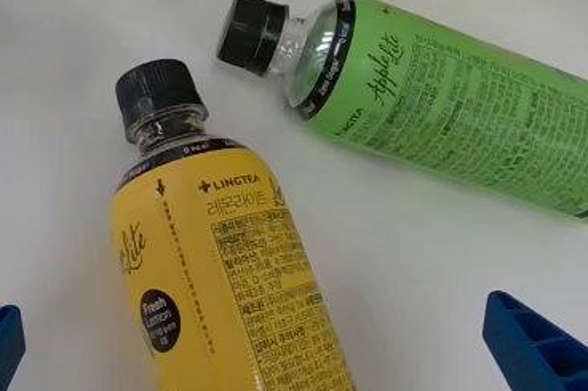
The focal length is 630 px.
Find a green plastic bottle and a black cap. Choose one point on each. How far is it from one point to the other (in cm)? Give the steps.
Green plastic bottle: pixel (368, 75), depth ≈ 24.6 cm
Black cap: pixel (250, 32), depth ≈ 25.7 cm
Difference across the image ≈ 5.0 cm
Depth difference = 25.7 - 24.6 = 1.1 cm
Straight-line distance = √(difference across the image² + depth difference²) = √(5.0² + 1.1²) = 5.1 cm
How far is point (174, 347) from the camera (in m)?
0.19
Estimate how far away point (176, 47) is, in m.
0.29
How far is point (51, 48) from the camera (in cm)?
27.4
